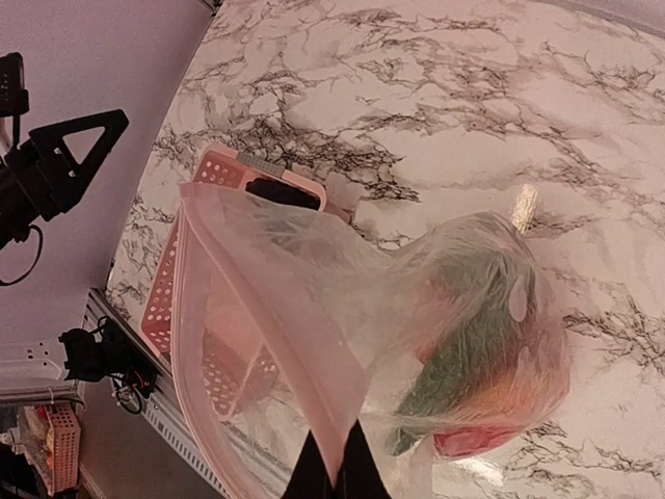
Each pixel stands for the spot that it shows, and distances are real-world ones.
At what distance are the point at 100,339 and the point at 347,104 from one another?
2.126 ft

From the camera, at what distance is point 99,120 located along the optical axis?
0.757 ft

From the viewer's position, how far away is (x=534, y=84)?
13.27 inches

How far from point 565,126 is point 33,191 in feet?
1.67

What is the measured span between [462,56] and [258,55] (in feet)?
1.13

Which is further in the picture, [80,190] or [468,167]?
[468,167]

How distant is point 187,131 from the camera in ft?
1.99

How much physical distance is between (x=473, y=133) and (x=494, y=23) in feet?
0.55

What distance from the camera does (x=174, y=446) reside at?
1.728 feet

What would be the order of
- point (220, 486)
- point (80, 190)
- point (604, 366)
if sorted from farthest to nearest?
point (220, 486), point (604, 366), point (80, 190)

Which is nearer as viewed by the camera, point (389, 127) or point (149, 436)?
point (389, 127)

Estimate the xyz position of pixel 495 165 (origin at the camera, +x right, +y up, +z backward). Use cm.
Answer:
(18.6, 8.8, -35.4)

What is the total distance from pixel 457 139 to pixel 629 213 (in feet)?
0.69

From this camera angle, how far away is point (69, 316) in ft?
2.22

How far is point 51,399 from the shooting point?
65.1 centimetres

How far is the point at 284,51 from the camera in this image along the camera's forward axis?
0.52m

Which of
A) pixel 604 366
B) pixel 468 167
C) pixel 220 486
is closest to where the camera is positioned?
pixel 604 366

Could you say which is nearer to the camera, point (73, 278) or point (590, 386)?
point (590, 386)

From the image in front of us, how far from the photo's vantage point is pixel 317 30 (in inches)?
19.53

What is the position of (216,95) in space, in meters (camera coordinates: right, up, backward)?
(-0.191, 0.270, -0.583)

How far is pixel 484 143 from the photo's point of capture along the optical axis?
0.36 m

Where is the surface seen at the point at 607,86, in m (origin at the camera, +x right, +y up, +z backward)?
(0.326, 0.184, -0.294)

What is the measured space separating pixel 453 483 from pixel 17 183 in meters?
0.51
